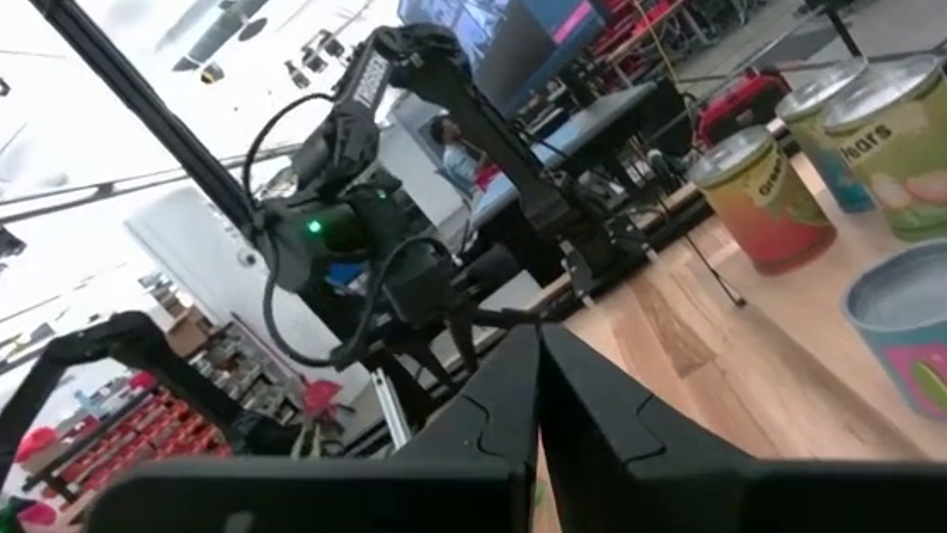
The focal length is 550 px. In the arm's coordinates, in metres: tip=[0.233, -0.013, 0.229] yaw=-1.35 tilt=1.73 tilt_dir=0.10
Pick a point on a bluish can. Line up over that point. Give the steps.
Bluish can: at (935, 297)
Spot straight below the gripper: below the image
Error right in the image: about 0.140 m
Error up in the image: about 0.144 m
Image right, in the arm's axes = (cos(yaw), sin(yaw)) = (cos(-1.35), sin(-1.35)) = (0.219, -0.976)
Image up, in the arm's axes = (-sin(yaw), cos(yaw)) = (0.976, 0.219)
Move = error right * image right + error up * image up = 0.140 * (0.219, -0.976) + 0.144 * (0.976, 0.219) = (0.171, -0.105) m
Target = tip + move = (0.233, -0.013) + (0.171, -0.105) = (0.404, -0.118) m
Length of the move = sqrt(0.171^2 + (-0.105)^2) = 0.201 m
Lined up before the move (within 0.02 m)? 0.201 >= 0.02, so no
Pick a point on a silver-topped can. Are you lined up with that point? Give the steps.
Silver-topped can: at (799, 108)
Spot straight below the gripper: below the image
Error right in the image: about 0.231 m
Error up in the image: about 0.336 m
Image right, in the arm's axes = (cos(yaw), sin(yaw)) = (cos(-1.35), sin(-1.35)) = (0.219, -0.976)
Image up, in the arm's axes = (-sin(yaw), cos(yaw)) = (0.976, 0.219)
Move = error right * image right + error up * image up = 0.231 * (0.219, -0.976) + 0.336 * (0.976, 0.219) = (0.379, -0.152) m
Target = tip + move = (0.233, -0.013) + (0.379, -0.152) = (0.612, -0.165) m
Length of the move = sqrt(0.379^2 + (-0.152)^2) = 0.408 m
Lined up (within 0.02 m)? 0.408 >= 0.02, so no
